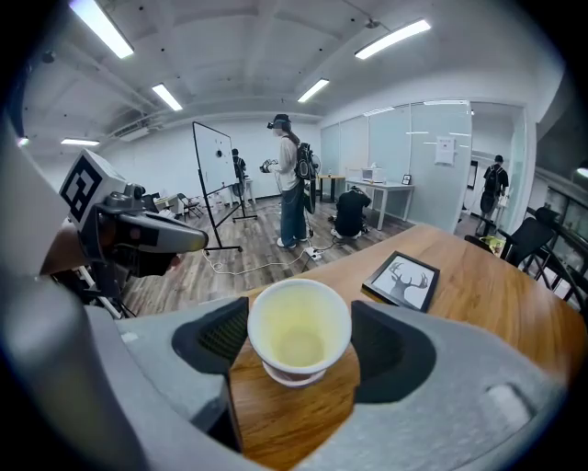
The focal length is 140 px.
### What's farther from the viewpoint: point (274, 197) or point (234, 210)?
Point (274, 197)

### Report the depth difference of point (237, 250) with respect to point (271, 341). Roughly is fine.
1.8 meters

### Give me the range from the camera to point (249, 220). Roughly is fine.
3.0 meters

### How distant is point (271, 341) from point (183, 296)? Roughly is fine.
1.7 meters

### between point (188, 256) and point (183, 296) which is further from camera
Point (188, 256)

